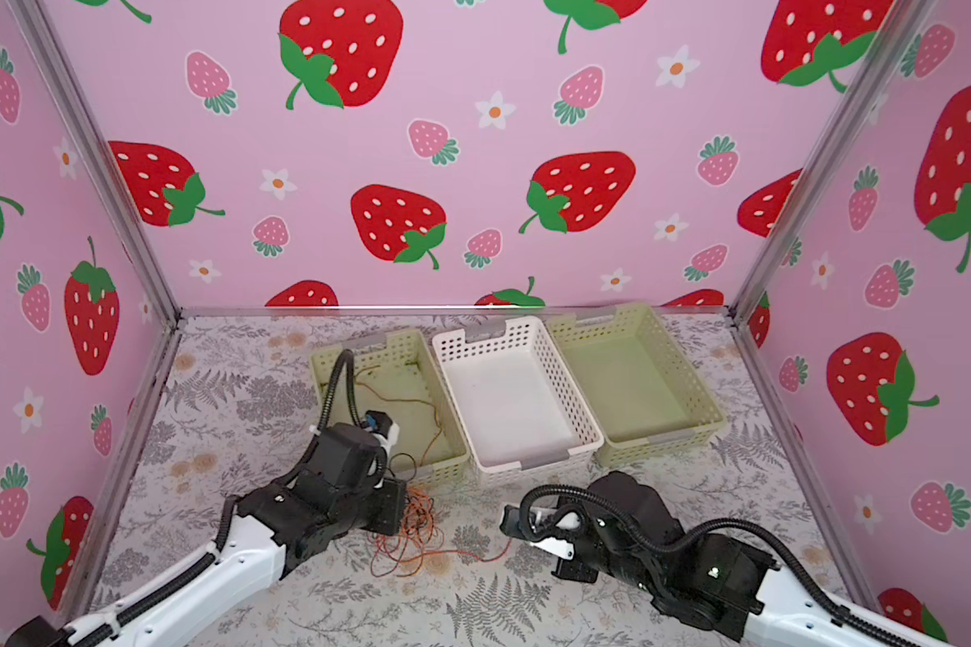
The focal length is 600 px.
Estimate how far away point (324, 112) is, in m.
0.945
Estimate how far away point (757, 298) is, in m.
1.224
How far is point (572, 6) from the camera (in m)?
0.836
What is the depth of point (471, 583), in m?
0.881
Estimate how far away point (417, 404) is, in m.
1.087
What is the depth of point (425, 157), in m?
1.015
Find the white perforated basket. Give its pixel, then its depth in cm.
(508, 393), 109.0 cm
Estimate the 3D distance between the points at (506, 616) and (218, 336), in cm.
75.6
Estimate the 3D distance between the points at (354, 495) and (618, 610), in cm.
44.2
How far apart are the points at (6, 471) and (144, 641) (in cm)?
48.8
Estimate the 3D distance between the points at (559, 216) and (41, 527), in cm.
98.8
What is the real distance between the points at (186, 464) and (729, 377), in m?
0.998
